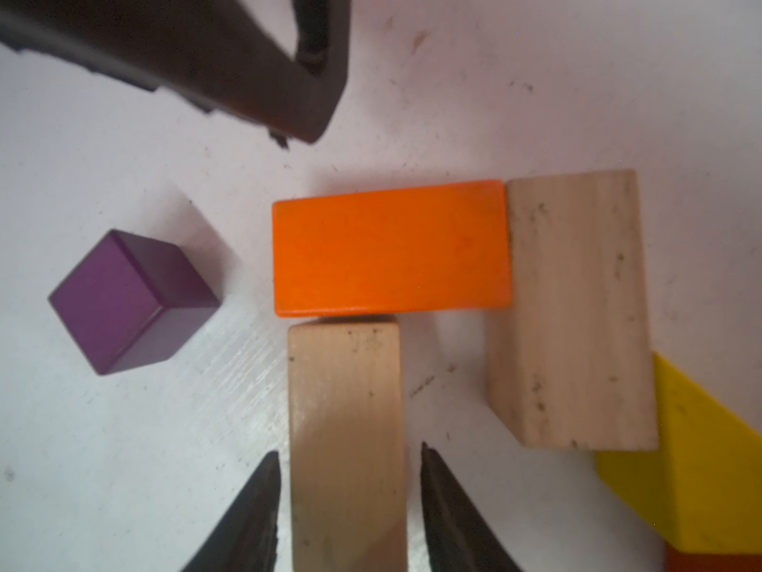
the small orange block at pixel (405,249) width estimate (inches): 1
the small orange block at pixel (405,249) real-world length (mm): 60
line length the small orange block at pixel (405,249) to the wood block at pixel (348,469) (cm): 5
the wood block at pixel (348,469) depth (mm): 80
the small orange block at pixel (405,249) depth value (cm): 8
